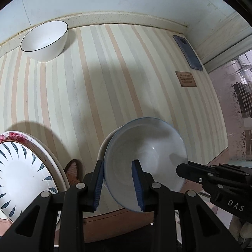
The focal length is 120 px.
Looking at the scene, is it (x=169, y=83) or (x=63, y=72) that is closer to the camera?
(x=63, y=72)

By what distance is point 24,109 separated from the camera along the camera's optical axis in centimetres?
17.0

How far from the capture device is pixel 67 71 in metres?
0.20

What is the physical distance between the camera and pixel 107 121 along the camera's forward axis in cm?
21.3

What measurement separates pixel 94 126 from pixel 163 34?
1.240 feet

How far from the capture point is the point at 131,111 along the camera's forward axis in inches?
8.98

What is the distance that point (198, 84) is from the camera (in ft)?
0.99

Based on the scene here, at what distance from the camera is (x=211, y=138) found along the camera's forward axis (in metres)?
0.29

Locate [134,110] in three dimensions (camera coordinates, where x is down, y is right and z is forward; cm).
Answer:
(-3.0, 1.6, 23.0)

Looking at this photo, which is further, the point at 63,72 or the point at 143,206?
the point at 63,72

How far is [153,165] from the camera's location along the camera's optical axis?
0.547ft

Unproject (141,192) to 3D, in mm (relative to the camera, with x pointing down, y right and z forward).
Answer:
(45, 11, 71)

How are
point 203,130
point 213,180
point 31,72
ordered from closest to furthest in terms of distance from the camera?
1. point 213,180
2. point 31,72
3. point 203,130

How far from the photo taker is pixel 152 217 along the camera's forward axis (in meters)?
0.21

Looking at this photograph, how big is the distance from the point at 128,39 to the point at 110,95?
7.22 inches

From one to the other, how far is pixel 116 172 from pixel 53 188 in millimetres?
107

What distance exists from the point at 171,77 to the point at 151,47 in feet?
0.35
